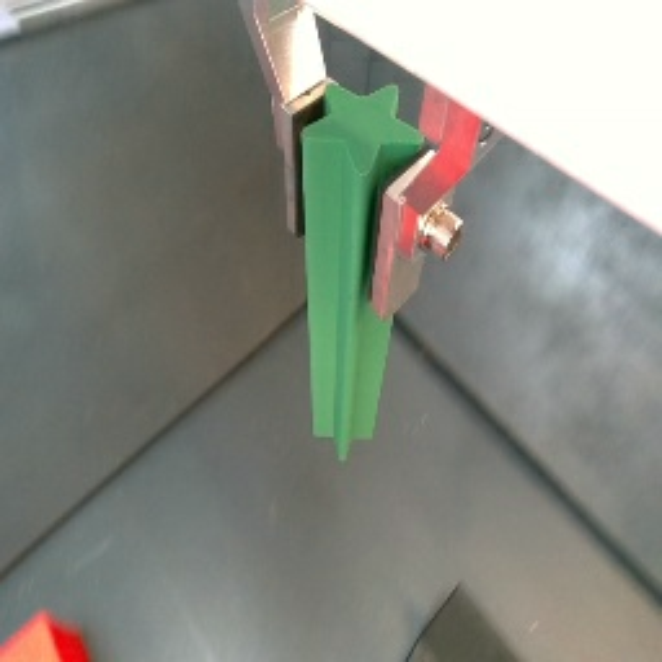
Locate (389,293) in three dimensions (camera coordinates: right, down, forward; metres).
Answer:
(0.022, -0.010, 0.135)

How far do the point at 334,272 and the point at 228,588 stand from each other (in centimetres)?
19.6

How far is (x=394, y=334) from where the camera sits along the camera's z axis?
38.2 cm

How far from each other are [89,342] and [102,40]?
15.1cm

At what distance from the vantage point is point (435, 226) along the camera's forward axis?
11.0 cm

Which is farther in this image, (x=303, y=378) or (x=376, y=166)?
(x=303, y=378)

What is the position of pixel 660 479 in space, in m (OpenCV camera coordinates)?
(0.246, 0.080, 0.292)

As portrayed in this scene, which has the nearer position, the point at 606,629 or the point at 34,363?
the point at 34,363

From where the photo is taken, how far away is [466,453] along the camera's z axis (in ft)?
1.096

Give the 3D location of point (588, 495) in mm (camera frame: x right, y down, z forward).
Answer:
(206, 94, 311)

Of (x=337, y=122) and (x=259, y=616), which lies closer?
(x=337, y=122)

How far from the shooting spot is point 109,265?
277 mm

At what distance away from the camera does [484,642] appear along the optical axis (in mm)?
244

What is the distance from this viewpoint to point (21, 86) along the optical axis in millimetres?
243

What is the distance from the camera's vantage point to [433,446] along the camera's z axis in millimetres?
334

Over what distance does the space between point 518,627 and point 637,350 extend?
0.176 m

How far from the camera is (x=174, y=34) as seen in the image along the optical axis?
0.290m

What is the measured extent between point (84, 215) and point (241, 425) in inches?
6.22

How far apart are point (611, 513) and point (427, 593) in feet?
0.496

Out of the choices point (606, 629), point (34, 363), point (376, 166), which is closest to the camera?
point (376, 166)

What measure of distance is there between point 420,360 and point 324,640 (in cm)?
19.2

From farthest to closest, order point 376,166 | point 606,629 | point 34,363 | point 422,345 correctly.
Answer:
point 422,345
point 606,629
point 34,363
point 376,166

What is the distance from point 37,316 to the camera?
0.255 m
